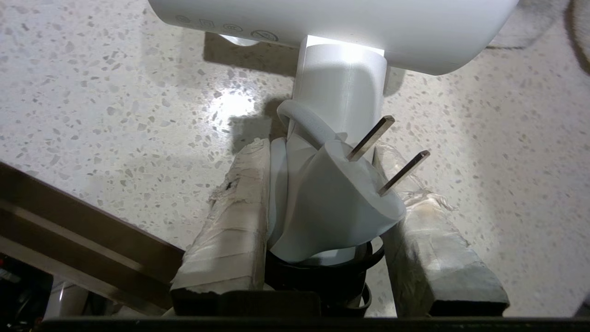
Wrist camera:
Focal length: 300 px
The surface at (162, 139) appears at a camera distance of one hundred seventy-one millimetres.
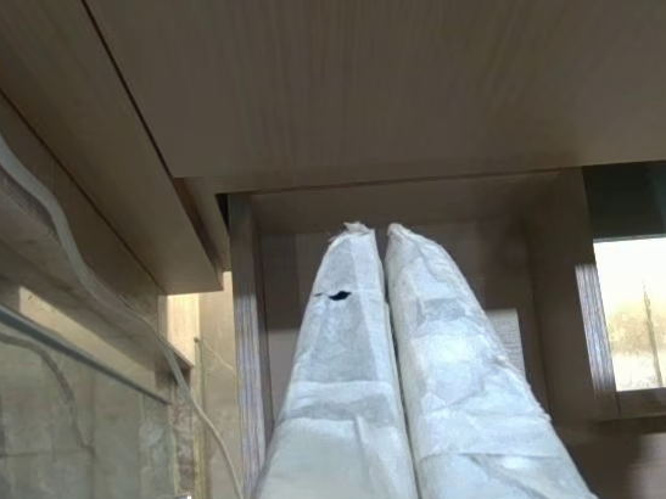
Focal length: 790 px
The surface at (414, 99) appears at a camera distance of three hundred ninety-six millimetres.
